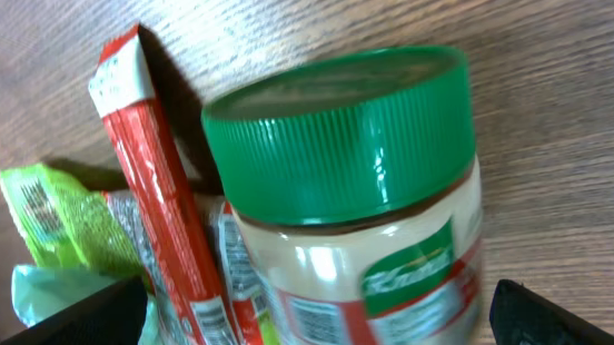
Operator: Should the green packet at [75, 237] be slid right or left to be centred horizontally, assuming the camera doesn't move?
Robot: Right
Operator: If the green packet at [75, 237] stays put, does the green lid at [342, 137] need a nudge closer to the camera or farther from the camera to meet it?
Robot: Farther
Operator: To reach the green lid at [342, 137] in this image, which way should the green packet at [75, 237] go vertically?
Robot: Up
